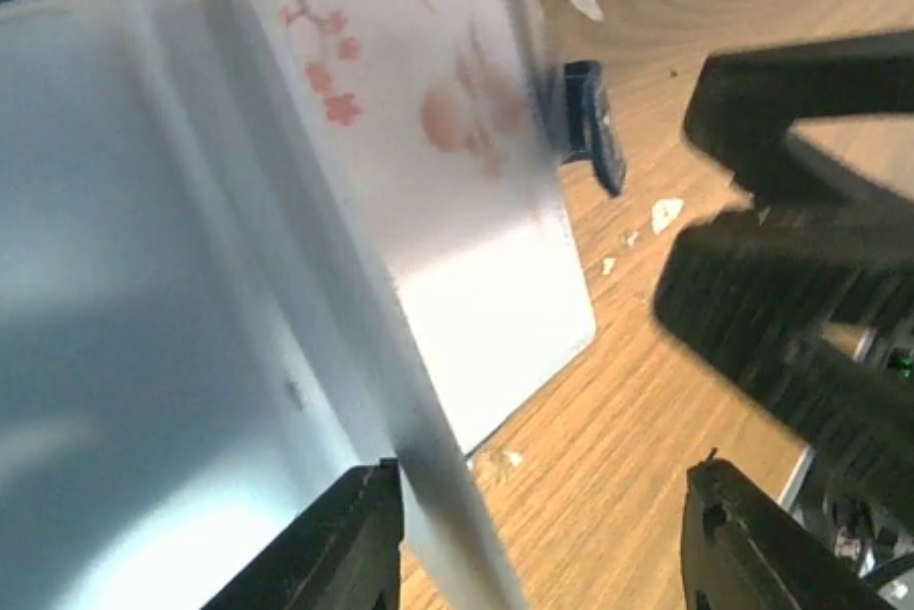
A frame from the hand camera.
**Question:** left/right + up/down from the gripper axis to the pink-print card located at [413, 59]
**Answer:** Left 22 millimetres, then up 39 millimetres.

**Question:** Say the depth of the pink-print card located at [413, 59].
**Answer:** 137 millimetres.

